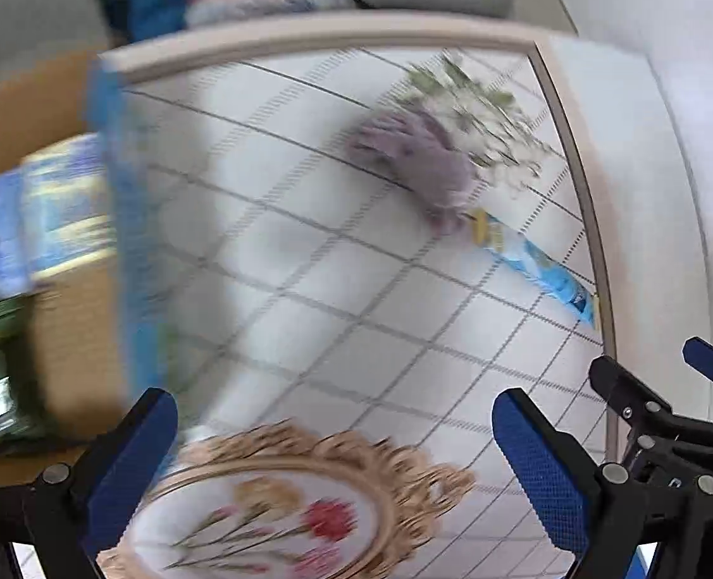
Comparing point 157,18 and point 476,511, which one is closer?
point 476,511

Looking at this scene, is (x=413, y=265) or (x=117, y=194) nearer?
(x=117, y=194)

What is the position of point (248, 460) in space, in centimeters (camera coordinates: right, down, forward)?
(-8.0, 13.1, 26.7)

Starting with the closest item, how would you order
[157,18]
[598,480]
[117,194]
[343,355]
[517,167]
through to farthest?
[598,480] < [117,194] < [343,355] < [517,167] < [157,18]

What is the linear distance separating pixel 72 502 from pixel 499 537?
0.396 m

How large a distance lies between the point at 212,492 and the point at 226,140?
10.77 inches

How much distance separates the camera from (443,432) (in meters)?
0.304

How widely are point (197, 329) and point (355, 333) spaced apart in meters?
0.116

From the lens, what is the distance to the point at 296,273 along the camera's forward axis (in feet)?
0.915

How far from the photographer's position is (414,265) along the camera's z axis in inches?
11.80

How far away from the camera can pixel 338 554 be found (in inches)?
11.03

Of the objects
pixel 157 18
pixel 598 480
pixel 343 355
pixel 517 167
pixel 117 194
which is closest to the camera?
pixel 598 480

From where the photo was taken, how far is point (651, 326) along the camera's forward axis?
375mm

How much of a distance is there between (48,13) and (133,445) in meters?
0.747

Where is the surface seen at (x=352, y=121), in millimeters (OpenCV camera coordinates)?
(-2, -135, 292)

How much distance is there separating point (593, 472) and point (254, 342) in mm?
238

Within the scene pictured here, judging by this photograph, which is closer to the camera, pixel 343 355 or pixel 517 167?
pixel 343 355

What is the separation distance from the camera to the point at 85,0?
38.6 centimetres

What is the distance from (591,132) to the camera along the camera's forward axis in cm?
35.7

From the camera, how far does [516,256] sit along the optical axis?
30.0cm

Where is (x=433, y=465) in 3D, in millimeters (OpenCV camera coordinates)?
(67, 149, 301)

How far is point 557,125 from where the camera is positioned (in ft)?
1.127

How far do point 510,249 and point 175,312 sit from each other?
0.265 m
